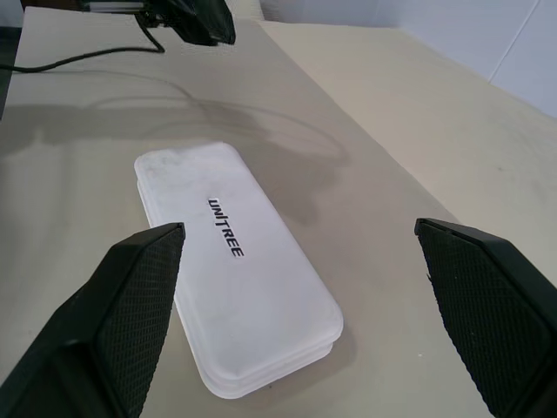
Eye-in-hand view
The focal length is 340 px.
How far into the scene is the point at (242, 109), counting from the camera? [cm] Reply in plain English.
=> The point at (242, 109) sits 42.1 cm from the camera.
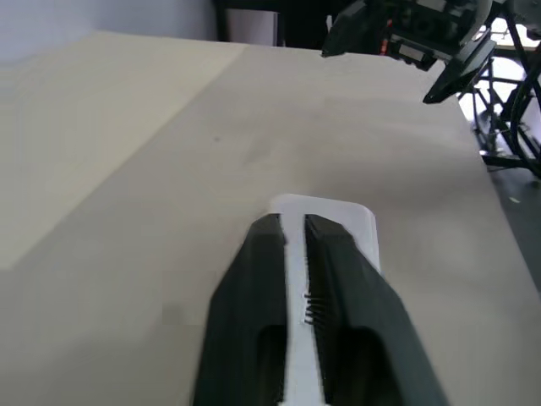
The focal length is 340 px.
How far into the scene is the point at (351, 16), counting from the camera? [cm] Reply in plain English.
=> The point at (351, 16) sits 24.8 cm from the camera.
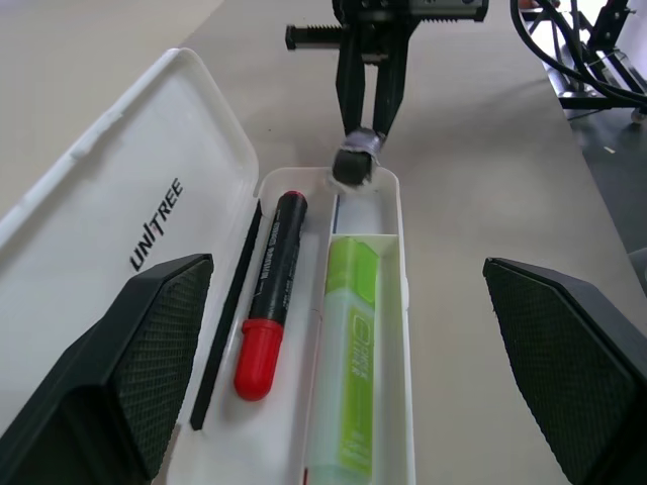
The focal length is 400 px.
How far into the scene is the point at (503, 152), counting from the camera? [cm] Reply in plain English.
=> The point at (503, 152) sits 28.6 cm from the camera.
